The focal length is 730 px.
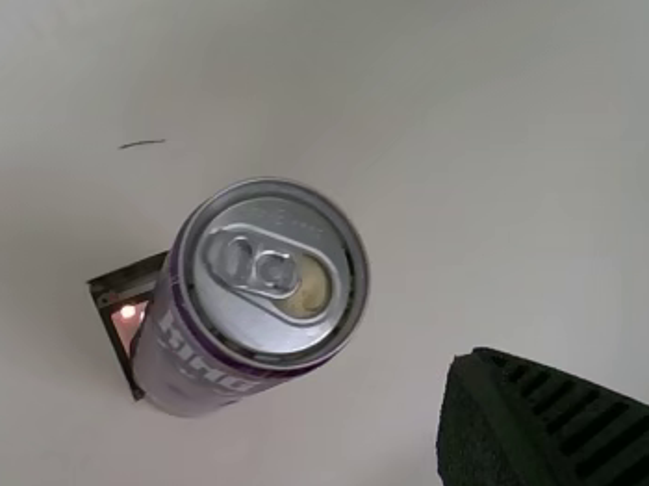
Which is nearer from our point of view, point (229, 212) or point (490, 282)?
point (229, 212)

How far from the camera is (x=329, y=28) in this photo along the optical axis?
418mm

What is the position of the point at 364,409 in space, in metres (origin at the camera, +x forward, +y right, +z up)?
(0.356, 0.019, -0.082)

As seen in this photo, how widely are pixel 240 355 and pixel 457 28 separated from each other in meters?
0.316

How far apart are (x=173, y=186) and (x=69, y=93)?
6.9 centimetres

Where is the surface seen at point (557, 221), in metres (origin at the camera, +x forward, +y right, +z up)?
(0.432, 0.130, 0.011)

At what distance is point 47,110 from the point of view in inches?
13.62

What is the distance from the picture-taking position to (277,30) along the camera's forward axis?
406 millimetres

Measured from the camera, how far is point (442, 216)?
406mm

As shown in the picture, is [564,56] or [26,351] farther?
[564,56]

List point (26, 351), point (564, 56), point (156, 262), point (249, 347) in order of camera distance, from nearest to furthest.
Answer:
point (249, 347), point (26, 351), point (156, 262), point (564, 56)

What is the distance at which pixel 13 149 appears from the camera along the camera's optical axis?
0.334m

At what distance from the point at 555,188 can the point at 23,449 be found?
1.054 ft

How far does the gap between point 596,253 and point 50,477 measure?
12.58 inches

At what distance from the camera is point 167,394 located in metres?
0.281

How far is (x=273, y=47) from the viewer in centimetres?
40.2

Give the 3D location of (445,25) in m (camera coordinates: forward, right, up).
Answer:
(0.447, 0.069, 0.126)

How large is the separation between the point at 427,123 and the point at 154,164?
0.157 m

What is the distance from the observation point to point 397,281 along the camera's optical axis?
15.14 inches

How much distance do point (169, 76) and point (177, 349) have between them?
200mm

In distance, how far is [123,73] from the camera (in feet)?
1.200

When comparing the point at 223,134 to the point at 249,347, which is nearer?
the point at 249,347

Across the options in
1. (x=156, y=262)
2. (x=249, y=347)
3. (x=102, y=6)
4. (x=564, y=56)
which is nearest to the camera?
(x=249, y=347)
